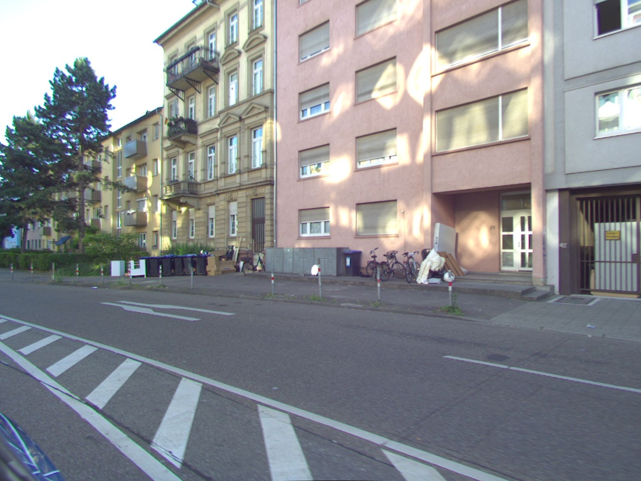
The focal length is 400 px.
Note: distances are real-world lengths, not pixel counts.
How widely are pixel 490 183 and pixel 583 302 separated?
4.50 m

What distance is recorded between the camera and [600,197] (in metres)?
11.6

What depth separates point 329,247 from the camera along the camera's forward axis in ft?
60.7

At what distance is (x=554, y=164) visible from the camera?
39.0 ft

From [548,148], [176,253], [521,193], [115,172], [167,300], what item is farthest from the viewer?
[115,172]

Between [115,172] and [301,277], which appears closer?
[301,277]

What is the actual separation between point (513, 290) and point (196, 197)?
68.3 feet

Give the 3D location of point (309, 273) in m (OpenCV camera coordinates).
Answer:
(-0.46, 1.45, 18.03)

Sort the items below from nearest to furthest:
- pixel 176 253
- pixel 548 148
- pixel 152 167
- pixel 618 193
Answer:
pixel 618 193 < pixel 548 148 < pixel 176 253 < pixel 152 167

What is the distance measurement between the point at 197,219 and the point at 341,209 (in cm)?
1290

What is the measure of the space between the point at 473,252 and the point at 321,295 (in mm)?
6526

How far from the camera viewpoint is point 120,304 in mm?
11895

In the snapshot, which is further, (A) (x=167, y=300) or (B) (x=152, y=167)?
(B) (x=152, y=167)

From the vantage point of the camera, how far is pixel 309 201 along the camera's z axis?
1949cm

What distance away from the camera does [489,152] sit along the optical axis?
42.6ft

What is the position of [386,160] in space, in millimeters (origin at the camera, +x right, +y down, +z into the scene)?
(2763, -3240, 16495)

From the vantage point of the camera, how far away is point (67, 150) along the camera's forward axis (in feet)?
95.9

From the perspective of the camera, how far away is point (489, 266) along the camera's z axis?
1480cm

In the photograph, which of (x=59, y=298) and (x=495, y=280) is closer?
(x=495, y=280)

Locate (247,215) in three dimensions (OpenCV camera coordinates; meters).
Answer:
(-4.09, -1.36, 22.78)

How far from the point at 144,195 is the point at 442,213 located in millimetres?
26189

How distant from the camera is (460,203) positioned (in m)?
15.7

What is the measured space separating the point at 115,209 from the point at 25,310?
99.3ft
